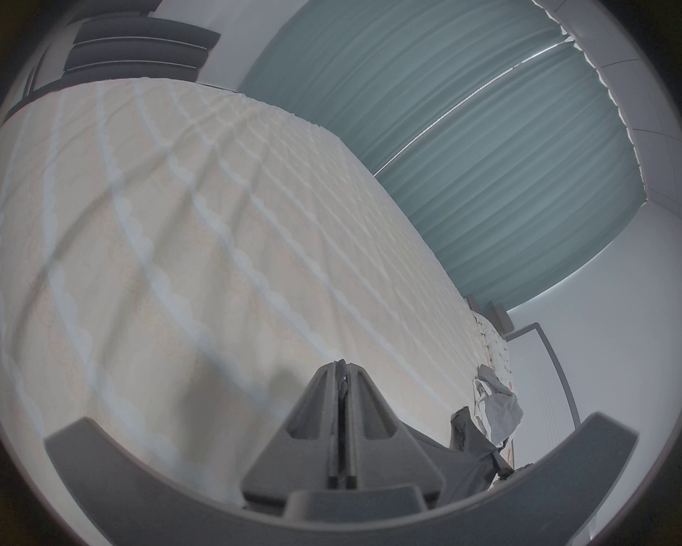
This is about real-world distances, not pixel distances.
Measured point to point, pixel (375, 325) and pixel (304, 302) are 125 mm apart.
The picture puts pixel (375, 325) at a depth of 273 mm.
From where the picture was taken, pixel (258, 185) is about 241 mm away.
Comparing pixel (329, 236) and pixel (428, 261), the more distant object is pixel (428, 261).
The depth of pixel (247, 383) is 120 mm.
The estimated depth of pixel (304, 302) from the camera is 202 mm.
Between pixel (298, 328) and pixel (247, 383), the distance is 72 mm.
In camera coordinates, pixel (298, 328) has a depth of 179 mm.
